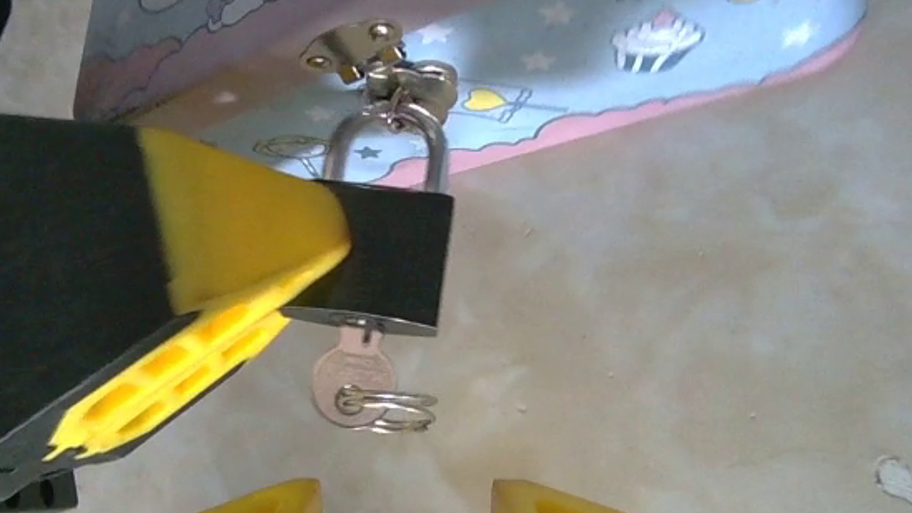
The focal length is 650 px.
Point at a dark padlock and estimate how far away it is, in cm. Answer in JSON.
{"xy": [400, 255], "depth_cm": 12.6}
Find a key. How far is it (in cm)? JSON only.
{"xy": [351, 373], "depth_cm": 12.8}
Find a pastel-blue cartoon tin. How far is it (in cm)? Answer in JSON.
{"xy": [653, 9], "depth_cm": 11.6}
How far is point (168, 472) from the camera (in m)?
0.224
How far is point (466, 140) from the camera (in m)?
0.165
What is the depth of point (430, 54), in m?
0.128
